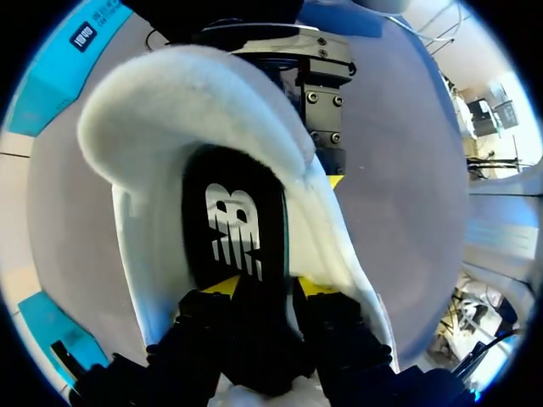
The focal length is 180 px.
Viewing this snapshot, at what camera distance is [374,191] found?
0.466 ft

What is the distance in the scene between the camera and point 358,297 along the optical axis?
67mm

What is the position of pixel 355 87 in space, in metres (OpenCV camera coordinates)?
(0.086, -0.121, 0.137)

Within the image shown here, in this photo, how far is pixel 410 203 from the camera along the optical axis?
145mm

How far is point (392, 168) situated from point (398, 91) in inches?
4.24

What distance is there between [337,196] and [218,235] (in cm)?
9.7

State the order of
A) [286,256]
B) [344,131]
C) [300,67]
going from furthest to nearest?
[344,131]
[286,256]
[300,67]

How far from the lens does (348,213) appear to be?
0.463ft

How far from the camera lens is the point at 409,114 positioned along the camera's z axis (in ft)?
0.468

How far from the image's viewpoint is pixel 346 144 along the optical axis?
139 mm

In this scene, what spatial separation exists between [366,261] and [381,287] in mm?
42

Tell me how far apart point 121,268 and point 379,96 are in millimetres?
328

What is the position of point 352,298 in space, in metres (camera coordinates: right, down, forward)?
(0.038, 0.042, 0.069)

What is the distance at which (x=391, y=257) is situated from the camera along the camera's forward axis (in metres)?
0.146

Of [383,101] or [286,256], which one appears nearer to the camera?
[286,256]

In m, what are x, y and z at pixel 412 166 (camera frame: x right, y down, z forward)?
(0.153, -0.044, 0.144)

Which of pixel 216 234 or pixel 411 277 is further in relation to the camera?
pixel 411 277

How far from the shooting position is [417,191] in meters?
0.146

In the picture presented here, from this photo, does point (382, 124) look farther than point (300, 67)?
Yes

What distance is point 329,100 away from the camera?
0.075 metres

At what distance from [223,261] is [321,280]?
0.056m

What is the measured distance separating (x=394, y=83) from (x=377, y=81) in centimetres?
3.3

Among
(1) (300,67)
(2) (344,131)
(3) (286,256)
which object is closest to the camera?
(1) (300,67)
